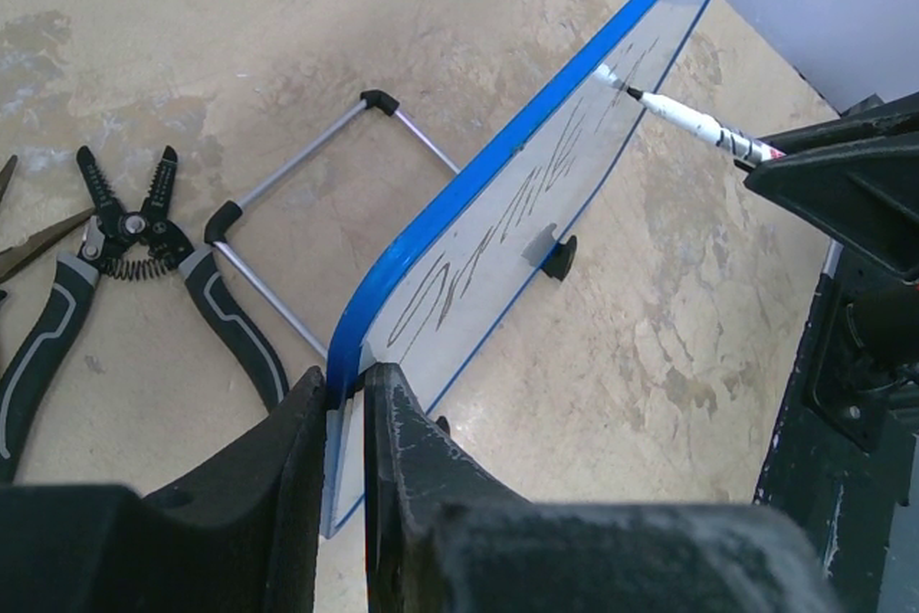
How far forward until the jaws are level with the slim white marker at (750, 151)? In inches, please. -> 4.9
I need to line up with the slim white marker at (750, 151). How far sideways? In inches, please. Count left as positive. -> -6.2
